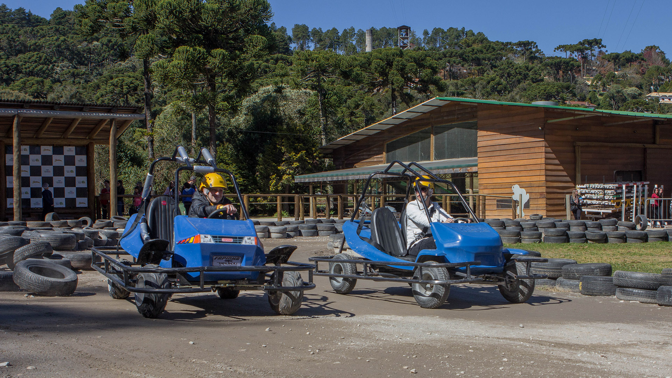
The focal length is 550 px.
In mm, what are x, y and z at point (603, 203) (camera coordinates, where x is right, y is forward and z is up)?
(9835, 20375, -547)

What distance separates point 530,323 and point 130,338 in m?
3.94

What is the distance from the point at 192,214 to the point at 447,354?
10.9 feet

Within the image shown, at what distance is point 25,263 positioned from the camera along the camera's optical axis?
7082 mm

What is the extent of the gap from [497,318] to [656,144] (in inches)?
808

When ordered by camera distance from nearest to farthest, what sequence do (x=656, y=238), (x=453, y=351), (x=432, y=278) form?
(x=453, y=351) < (x=432, y=278) < (x=656, y=238)

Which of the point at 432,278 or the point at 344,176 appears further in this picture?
the point at 344,176

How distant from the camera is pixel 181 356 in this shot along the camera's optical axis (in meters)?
4.18

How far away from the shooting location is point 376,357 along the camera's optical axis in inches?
172

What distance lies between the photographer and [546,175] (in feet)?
68.4

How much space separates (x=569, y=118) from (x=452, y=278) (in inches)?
594

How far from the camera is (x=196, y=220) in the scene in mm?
5840

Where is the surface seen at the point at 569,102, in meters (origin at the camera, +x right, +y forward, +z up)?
(31.23, 74.00, 11.56)

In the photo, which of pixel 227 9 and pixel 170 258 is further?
pixel 227 9

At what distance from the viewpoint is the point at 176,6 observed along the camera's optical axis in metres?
28.2

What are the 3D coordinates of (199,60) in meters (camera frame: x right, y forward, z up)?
(-6.96, 28.22, 6.53)

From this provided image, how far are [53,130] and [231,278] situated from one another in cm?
1472

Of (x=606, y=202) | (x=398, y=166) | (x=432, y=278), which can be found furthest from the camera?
(x=398, y=166)

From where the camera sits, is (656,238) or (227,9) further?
(227,9)

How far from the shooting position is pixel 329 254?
12.9 m

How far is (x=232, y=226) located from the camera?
233 inches

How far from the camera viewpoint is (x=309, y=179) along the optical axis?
30.0 meters

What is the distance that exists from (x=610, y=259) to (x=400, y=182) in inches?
746
